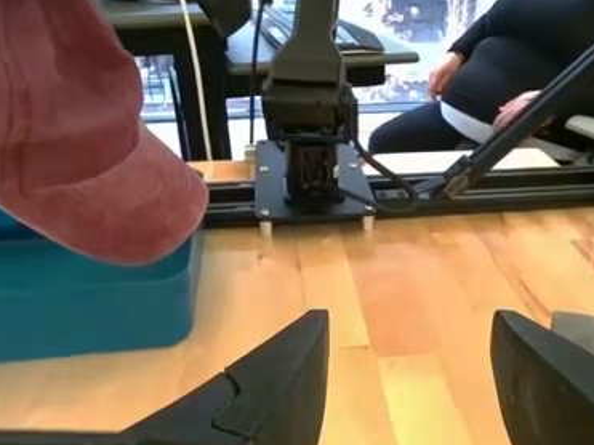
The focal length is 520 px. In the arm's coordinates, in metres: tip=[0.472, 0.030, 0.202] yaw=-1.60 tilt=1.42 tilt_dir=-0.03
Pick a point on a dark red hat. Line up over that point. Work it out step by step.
Dark red hat: pixel (32, 108)
Where the gripper would land: below the image
Error right in the image ≈ -0.201 m
Error up in the image ≈ 0.214 m
Image right, in the arm's axes = (cos(yaw), sin(yaw)) = (cos(-1.60), sin(-1.60)) = (-0.029, -1.000)
Image up, in the arm's axes = (-sin(yaw), cos(yaw)) = (1.000, -0.029)
Move = error right * image right + error up * image up = -0.201 * (-0.029, -1.000) + 0.214 * (1.000, -0.029) = (0.220, 0.195) m
Target = tip + move = (0.472, 0.030) + (0.220, 0.195) = (0.692, 0.225) m
Length of the move = sqrt(0.220^2 + 0.195^2) = 0.294 m
Lined up already (within 0.02 m)? 0.294 >= 0.02, so no
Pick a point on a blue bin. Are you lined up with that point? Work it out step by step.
Blue bin: pixel (0, 293)
Where the gripper would land: below the image
Error right in the image ≈ -0.242 m
Error up in the image ≈ 0.190 m
Image right, in the arm's axes = (cos(yaw), sin(yaw)) = (cos(-1.60), sin(-1.60)) = (-0.029, -1.000)
Image up, in the arm's axes = (-sin(yaw), cos(yaw)) = (1.000, -0.029)
Move = error right * image right + error up * image up = -0.242 * (-0.029, -1.000) + 0.190 * (1.000, -0.029) = (0.197, 0.236) m
Target = tip + move = (0.472, 0.030) + (0.197, 0.236) = (0.669, 0.266) m
Length of the move = sqrt(0.197^2 + 0.236^2) = 0.307 m
Lined up (within 0.02 m)? 0.307 >= 0.02, so no
